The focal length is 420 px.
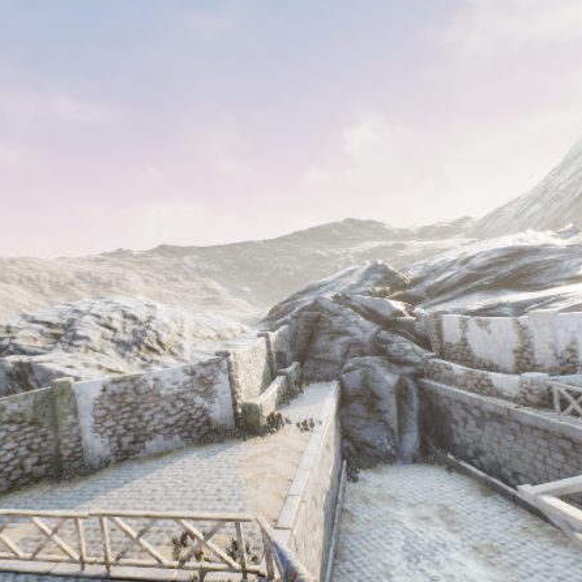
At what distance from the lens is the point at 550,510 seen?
9.78 metres

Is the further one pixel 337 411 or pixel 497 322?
pixel 337 411

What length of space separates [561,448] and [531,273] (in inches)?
708

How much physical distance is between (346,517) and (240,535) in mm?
9311

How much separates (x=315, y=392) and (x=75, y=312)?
600 inches

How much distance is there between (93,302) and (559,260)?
3093 cm

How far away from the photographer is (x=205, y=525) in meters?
9.42

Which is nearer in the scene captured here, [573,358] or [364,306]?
[573,358]

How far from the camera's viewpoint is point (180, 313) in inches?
1167

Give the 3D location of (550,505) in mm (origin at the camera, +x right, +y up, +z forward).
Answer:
(5609, -4750, 9728)

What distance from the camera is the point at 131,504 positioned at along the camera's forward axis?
10.8 m

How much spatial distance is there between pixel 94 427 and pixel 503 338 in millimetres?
15798

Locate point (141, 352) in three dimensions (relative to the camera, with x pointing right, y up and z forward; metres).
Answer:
(-7.88, -3.31, 21.02)

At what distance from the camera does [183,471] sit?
41.6 ft

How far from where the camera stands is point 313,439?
46.1ft

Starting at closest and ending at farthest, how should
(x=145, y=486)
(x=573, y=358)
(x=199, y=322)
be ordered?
(x=145, y=486), (x=573, y=358), (x=199, y=322)

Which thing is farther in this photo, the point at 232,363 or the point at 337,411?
the point at 337,411

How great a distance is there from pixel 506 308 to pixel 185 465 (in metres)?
19.4

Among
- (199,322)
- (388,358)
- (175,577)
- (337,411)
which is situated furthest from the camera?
(199,322)

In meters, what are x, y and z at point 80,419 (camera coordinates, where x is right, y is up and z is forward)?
(-7.33, -4.50, 13.65)

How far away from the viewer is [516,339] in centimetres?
1676

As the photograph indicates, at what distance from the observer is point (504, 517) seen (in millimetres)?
14584

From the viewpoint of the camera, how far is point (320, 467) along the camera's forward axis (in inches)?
524
